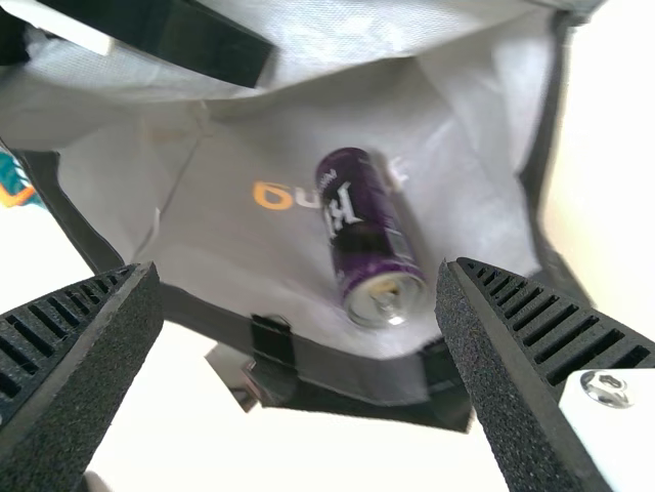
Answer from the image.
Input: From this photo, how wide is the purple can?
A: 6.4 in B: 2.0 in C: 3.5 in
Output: B
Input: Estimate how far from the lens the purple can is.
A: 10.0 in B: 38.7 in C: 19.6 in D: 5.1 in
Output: A
